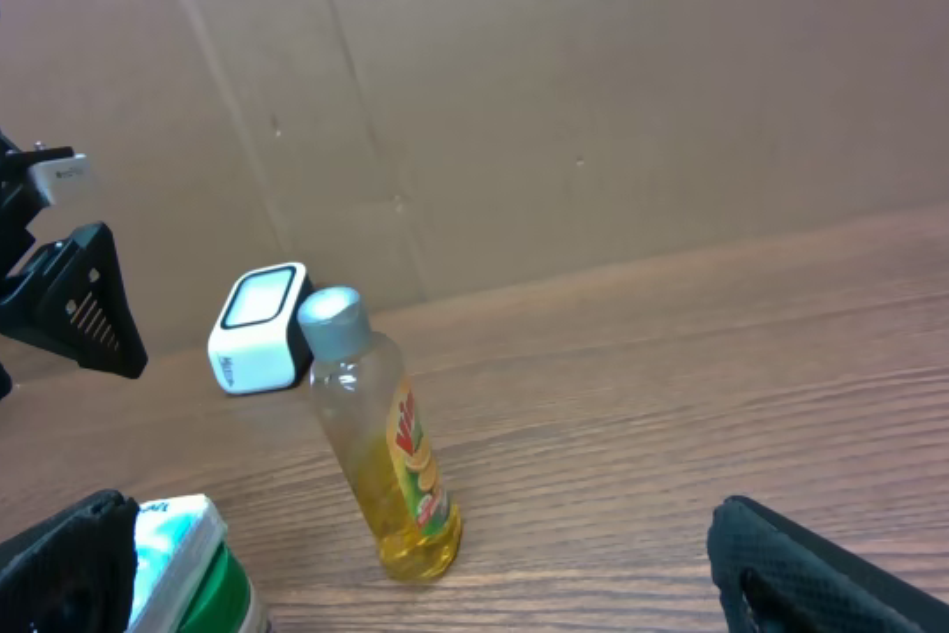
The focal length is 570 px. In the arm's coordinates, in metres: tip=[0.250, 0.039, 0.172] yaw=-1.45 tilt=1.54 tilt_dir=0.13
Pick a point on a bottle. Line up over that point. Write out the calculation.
Bottle: at (362, 395)
Where the gripper would land: below the image
Error right in the image ≈ -0.058 m
Error up in the image ≈ 0.157 m
Image right, in the arm's axes = (cos(yaw), sin(yaw)) = (cos(-1.45), sin(-1.45)) = (0.121, -0.993)
Image up, in the arm's axes = (-sin(yaw), cos(yaw)) = (0.993, 0.121)
Move = error right × image right + error up × image up = -0.058 × (0.121, -0.993) + 0.157 × (0.993, 0.121) = (0.149, 0.077) m
New position = tip + move = (0.250, 0.039) + (0.149, 0.077) = (0.399, 0.116) m
Distance to move = √(0.149² + 0.077²) = 0.168 m
Lined up to begin with (within 0.02 m)? 0.168 ≥ 0.02, so no
